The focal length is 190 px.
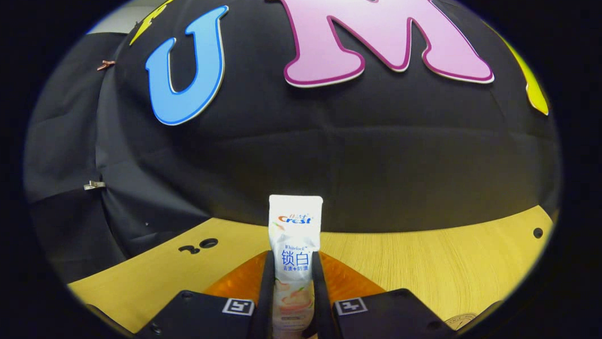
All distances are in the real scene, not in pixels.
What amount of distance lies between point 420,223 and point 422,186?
0.098m

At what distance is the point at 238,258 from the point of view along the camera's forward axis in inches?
12.64

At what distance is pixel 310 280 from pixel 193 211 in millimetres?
546

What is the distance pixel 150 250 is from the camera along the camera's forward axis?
0.331 meters

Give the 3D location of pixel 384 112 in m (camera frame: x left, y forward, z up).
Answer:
(-0.124, 0.239, 0.096)

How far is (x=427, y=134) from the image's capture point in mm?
230

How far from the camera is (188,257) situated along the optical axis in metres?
0.322

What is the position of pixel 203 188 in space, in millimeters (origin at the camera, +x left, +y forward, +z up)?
(268, 450, -59)

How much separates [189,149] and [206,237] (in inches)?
10.46

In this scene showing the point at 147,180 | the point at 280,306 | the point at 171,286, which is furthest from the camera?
the point at 147,180

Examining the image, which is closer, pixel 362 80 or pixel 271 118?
pixel 362 80

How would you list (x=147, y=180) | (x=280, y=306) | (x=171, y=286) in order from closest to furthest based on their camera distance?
1. (x=280, y=306)
2. (x=171, y=286)
3. (x=147, y=180)

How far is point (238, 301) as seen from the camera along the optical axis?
6.0 centimetres

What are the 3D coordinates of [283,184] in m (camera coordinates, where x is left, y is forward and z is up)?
(0.034, 0.357, -0.034)

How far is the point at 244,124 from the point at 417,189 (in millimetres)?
340

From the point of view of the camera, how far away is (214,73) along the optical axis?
277 millimetres

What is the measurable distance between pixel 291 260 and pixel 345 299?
0.059m

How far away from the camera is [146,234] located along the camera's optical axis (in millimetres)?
501

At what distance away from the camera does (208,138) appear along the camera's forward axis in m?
0.355

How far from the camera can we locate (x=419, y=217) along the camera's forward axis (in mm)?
294

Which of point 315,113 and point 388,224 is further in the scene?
point 388,224

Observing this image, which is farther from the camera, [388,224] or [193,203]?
[193,203]

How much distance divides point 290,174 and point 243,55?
271 millimetres
